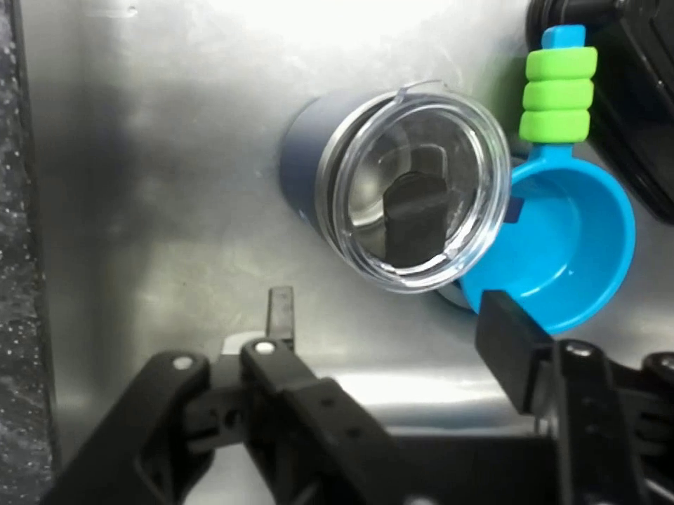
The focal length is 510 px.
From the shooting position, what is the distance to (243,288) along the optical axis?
33.2 centimetres

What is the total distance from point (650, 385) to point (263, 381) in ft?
0.284

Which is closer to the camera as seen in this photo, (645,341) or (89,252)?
(89,252)

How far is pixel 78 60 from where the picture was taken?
268 mm

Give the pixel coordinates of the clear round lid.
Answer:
(421, 185)

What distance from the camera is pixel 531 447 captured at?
0.096m

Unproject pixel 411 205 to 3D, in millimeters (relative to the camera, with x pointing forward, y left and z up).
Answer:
(239, -34, 22)

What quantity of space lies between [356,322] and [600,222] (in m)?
0.178

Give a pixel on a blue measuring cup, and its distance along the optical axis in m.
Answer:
[550, 238], 0.380 m

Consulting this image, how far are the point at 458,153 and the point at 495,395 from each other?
0.243 metres

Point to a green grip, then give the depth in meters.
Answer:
[557,94], 0.302 meters

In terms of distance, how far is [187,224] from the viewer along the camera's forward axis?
31.0 cm

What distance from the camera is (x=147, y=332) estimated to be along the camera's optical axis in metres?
0.322

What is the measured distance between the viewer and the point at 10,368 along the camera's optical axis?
0.178 metres

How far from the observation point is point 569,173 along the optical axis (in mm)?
330

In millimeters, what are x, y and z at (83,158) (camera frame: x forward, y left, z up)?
(281, 143, 53)

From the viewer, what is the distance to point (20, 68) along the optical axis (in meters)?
0.153

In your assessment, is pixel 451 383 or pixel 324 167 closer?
pixel 324 167

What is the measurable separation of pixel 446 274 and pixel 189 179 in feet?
0.522

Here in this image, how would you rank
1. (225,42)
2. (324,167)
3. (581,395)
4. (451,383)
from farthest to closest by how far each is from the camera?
(451,383), (225,42), (324,167), (581,395)
